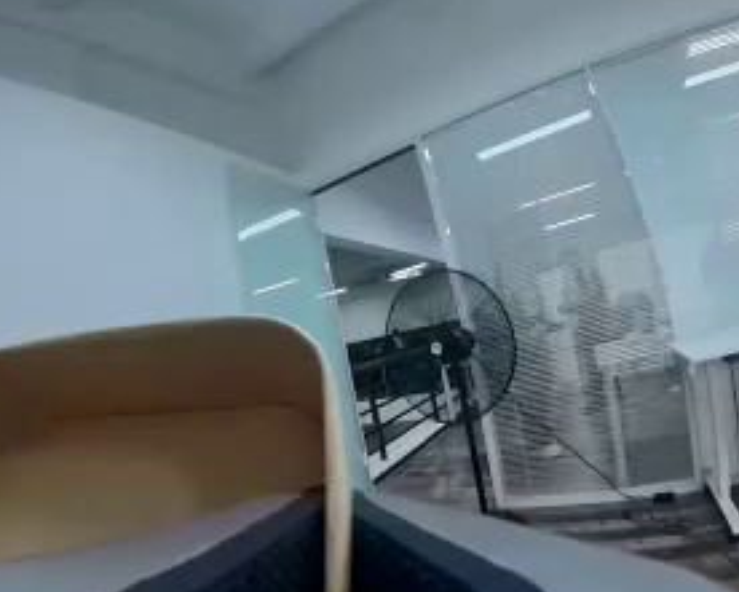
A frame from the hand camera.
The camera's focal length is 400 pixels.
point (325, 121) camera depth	3.37 metres
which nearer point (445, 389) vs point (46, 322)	point (46, 322)
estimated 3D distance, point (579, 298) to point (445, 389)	1.01 metres
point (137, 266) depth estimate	1.93 metres
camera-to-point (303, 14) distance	2.85 metres
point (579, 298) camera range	2.43 metres
